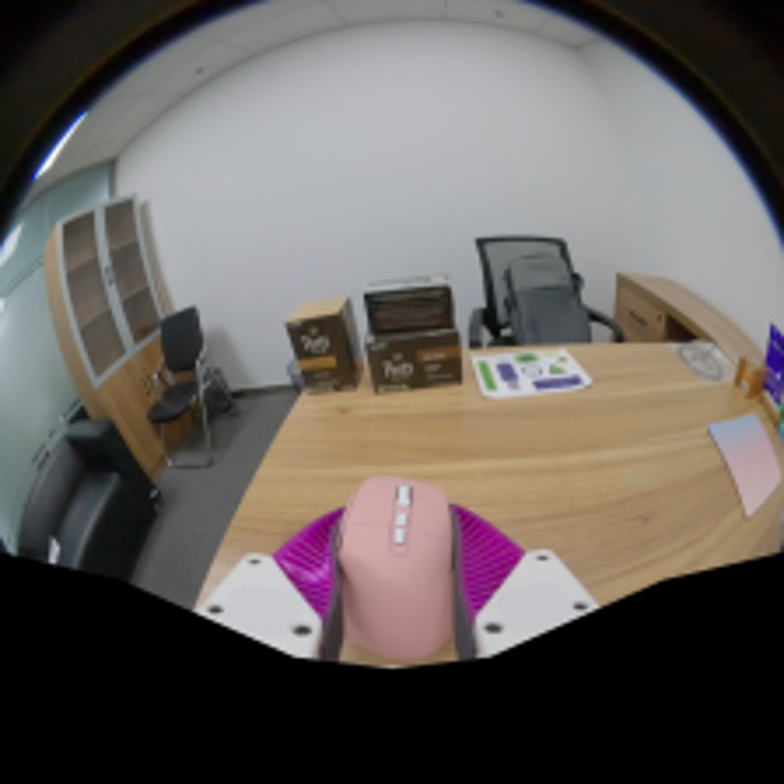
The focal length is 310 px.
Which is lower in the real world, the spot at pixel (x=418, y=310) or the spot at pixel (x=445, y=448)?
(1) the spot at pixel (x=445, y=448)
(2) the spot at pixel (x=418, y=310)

1

